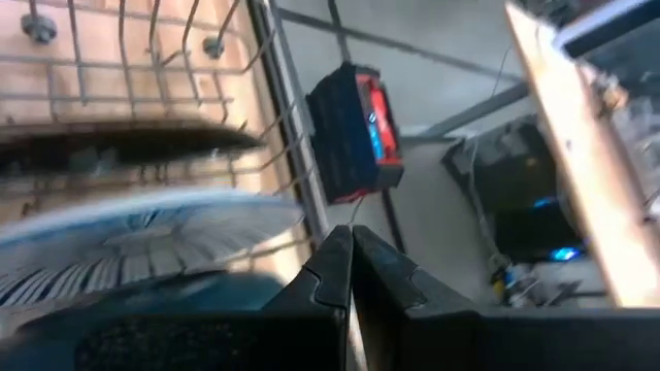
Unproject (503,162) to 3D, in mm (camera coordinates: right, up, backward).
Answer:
(1052, 129, -2010)

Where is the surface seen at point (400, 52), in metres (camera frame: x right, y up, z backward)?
(0.506, 0.919, -2.346)

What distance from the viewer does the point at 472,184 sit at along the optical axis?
2184 mm

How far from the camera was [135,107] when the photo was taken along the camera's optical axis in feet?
1.16

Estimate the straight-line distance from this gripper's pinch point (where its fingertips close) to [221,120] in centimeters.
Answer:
33.4

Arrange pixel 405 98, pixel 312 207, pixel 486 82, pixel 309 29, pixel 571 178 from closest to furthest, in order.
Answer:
pixel 312 207 < pixel 571 178 < pixel 309 29 < pixel 405 98 < pixel 486 82

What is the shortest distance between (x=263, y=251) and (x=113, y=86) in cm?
23.4

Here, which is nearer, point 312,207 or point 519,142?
point 312,207

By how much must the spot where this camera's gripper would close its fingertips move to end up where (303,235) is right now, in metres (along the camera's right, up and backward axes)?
(-0.041, -0.045, -0.308)

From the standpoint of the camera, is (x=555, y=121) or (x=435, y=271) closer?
(x=555, y=121)

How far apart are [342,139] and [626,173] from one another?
1620 millimetres

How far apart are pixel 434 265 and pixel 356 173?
0.89 metres

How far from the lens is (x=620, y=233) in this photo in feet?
4.86

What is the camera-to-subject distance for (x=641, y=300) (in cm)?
139.2

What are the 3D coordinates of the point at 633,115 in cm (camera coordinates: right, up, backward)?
(175.9, 39.0, -192.1)

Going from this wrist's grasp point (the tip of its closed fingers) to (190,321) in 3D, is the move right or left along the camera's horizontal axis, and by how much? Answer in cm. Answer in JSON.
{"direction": "left", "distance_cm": 2.5}

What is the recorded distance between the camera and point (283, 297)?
6.4 centimetres

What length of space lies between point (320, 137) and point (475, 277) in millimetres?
1371

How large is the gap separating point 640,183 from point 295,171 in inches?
89.03

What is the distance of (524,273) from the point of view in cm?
233.2

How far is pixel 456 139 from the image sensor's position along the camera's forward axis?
2.35m

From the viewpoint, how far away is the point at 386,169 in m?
1.28

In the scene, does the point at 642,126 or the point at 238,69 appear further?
the point at 642,126

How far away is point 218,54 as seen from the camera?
41.8 cm

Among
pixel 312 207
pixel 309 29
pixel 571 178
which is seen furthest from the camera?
pixel 309 29

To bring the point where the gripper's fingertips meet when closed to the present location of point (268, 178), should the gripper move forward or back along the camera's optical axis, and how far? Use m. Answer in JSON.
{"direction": "forward", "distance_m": 0.304}

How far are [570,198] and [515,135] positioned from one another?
0.75 m
